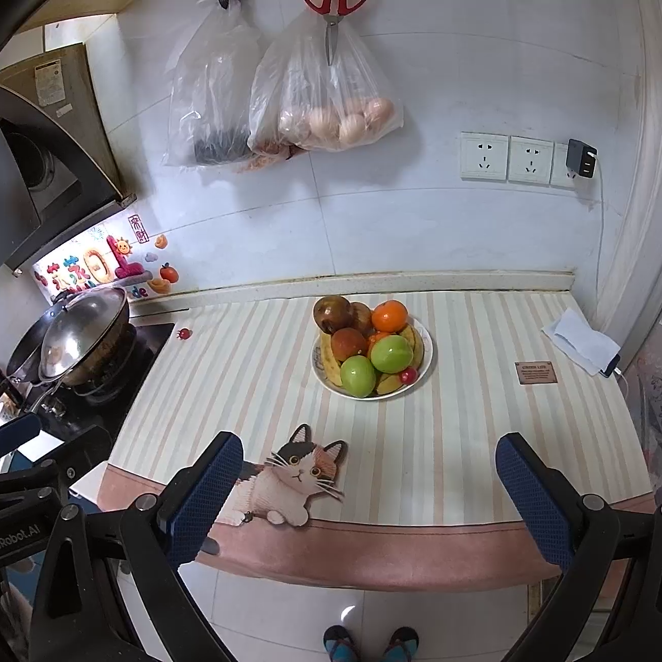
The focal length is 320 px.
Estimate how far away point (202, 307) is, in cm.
75.1
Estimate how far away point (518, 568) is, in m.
0.291
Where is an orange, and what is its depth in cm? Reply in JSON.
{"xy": [389, 316], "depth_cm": 52.4}
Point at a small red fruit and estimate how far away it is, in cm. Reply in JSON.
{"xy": [408, 376], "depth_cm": 46.8}
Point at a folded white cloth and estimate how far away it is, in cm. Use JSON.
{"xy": [578, 340], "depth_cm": 49.9}
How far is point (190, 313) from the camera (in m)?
0.745
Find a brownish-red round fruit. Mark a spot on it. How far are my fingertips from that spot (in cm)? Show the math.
Where the fingertips would meet: at (369, 432), depth ≈ 12.9 cm
Brownish-red round fruit: at (349, 344), depth ≈ 48.0 cm
Ahead = object depth - fingertip depth = 48.0 - 12.9 = 35.1 cm
Right of the fingertips ≈ -2.8 cm
Down from the fingertips ≈ -3.8 cm
Total distance = √(ahead² + right² + down²) = √(35.1² + (-2.8)² + (-3.8)²) = 35.4 cm
